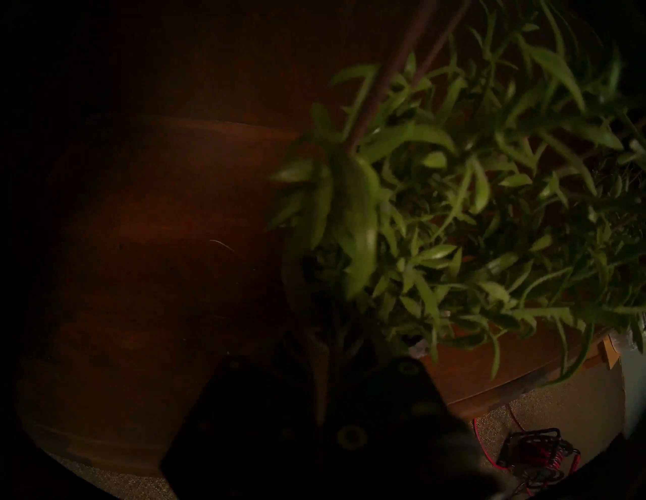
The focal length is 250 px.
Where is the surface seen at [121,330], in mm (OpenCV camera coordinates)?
(-118, 47, 127)

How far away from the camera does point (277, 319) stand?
159 mm

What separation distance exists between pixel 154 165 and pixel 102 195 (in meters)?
0.049

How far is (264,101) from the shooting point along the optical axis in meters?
0.234

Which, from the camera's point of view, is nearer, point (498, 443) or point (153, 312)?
point (153, 312)

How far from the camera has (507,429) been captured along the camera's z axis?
94.4 cm

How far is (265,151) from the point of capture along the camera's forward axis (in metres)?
0.238

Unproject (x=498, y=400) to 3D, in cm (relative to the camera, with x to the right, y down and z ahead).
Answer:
(15.1, 12.8, 18.0)

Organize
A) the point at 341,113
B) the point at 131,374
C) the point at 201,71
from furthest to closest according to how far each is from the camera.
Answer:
the point at 341,113
the point at 201,71
the point at 131,374

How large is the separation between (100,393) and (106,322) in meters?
0.041

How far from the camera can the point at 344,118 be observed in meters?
0.262

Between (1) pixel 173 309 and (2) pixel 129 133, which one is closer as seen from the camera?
(1) pixel 173 309

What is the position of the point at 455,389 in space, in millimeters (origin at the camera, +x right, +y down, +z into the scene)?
(101, 106, 171)

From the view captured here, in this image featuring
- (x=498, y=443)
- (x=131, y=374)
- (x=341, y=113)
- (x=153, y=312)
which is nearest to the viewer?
(x=131, y=374)

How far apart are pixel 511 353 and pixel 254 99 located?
1.152 feet

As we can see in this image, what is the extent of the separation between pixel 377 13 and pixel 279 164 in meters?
0.160

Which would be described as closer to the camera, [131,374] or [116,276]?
[131,374]

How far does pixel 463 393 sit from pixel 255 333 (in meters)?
0.162

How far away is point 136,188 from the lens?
0.576 ft

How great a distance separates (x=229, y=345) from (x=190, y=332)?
0.96 inches

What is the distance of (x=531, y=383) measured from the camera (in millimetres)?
197

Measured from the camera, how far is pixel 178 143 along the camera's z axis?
0.691ft

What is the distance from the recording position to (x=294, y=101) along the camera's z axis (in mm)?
239
